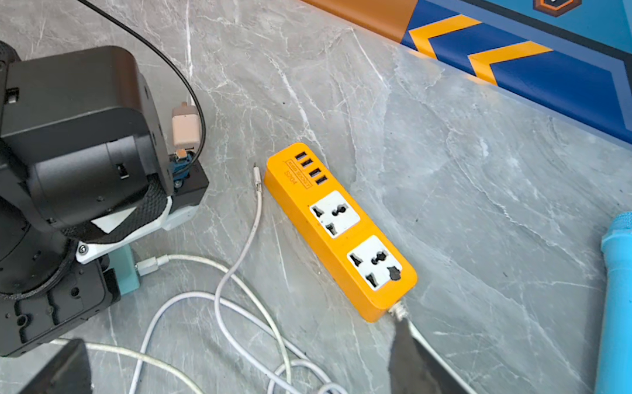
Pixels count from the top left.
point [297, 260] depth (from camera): 14.7 in
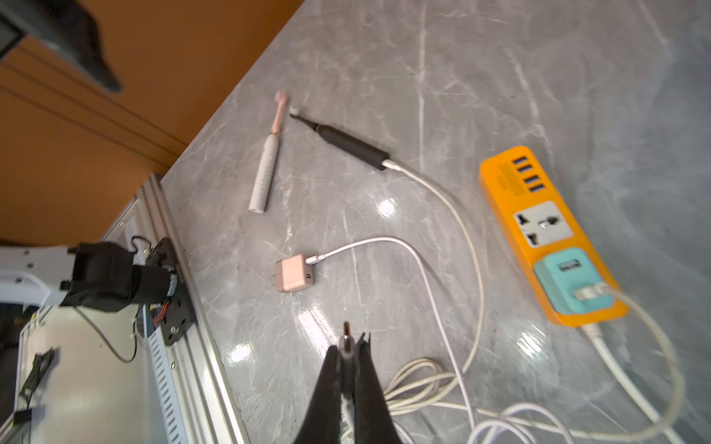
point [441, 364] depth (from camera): 10.1 in
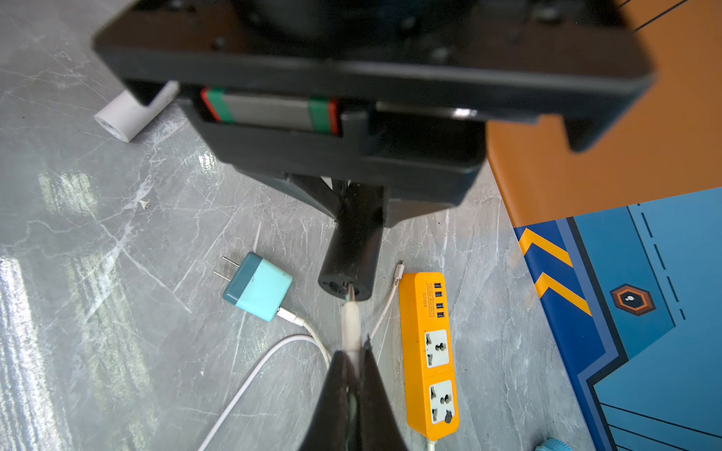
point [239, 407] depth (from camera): 8.3 in
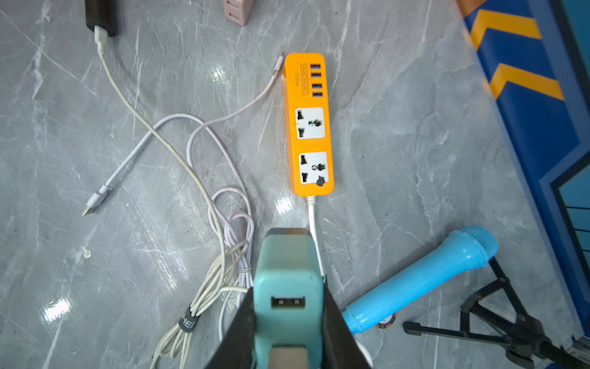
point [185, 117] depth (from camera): 10.0 in
